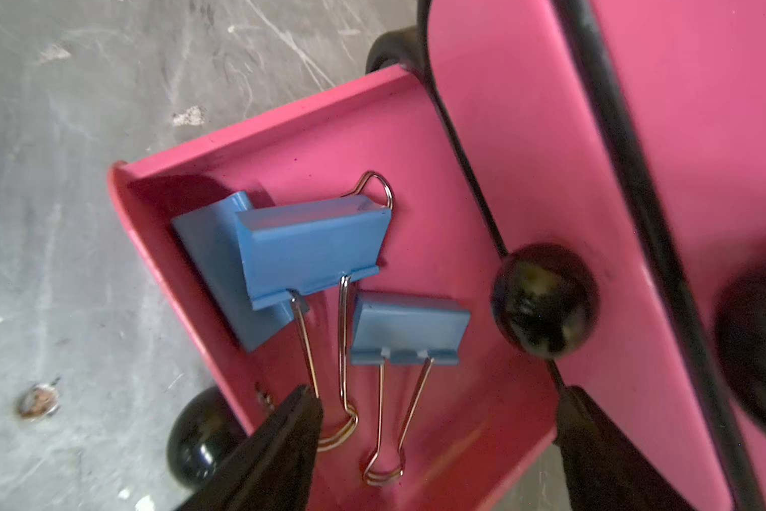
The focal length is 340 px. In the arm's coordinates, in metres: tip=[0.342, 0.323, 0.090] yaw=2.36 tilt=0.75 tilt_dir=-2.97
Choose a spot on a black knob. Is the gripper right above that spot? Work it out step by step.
Black knob: at (546, 291)
Where the gripper would land: (366, 349)
Gap right in the picture: about 0.021 m
Gap up in the picture: about 0.030 m
Picture right, in the arm's axes = (cos(yaw), sin(yaw)) = (cos(2.36), sin(2.36)) = (-0.710, 0.704)
Picture up, in the arm's axes = (-sin(yaw), cos(yaw)) = (-0.704, -0.710)
Move = gap right * picture right + gap up * picture up = 0.021 * (-0.710, 0.704) + 0.030 * (-0.704, -0.710) = (-0.036, -0.007) m
Goal = tip + move = (0.342, 0.323) + (-0.036, -0.007) = (0.306, 0.316) m
Distance to move = sqrt((-0.036)^2 + (-0.007)^2) = 0.037 m
Lined up (within 0.02 m)? 0.037 >= 0.02, so no
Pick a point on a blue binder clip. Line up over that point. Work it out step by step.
Blue binder clip: at (404, 328)
Where the gripper would land: (366, 349)
Gap right in the picture: about 0.015 m
Gap up in the picture: about 0.008 m
Picture right, in the arm's axes = (cos(yaw), sin(yaw)) = (cos(2.36), sin(2.36)) = (-0.710, 0.704)
Picture up, in the arm's axes = (-sin(yaw), cos(yaw)) = (-0.704, -0.710)
Move = gap right * picture right + gap up * picture up = 0.015 * (-0.710, 0.704) + 0.008 * (-0.704, -0.710) = (-0.016, 0.005) m
Goal = tip + move = (0.342, 0.323) + (-0.016, 0.005) = (0.326, 0.328) m
Distance to move = sqrt((-0.016)^2 + 0.005^2) = 0.017 m
Lined up already (within 0.02 m)? 0.017 < 0.02, so yes
